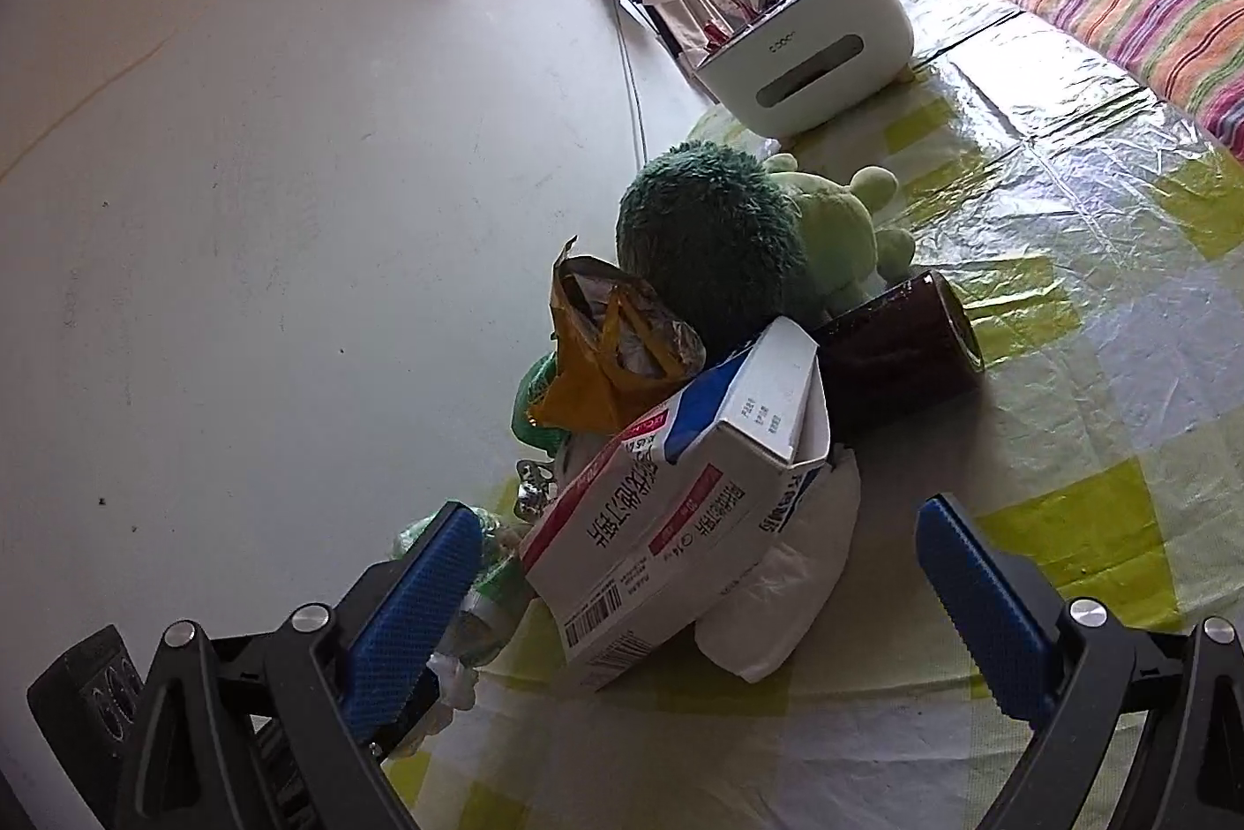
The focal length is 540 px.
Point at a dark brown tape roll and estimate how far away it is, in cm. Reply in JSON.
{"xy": [903, 350], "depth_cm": 16.3}
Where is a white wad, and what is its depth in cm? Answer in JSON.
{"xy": [787, 586], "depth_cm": 14.9}
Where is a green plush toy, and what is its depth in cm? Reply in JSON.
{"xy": [715, 234], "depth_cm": 17.7}
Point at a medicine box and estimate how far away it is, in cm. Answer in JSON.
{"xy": [681, 525], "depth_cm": 14.3}
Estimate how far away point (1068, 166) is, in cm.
20.5
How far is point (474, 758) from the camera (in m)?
0.198
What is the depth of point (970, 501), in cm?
14.5
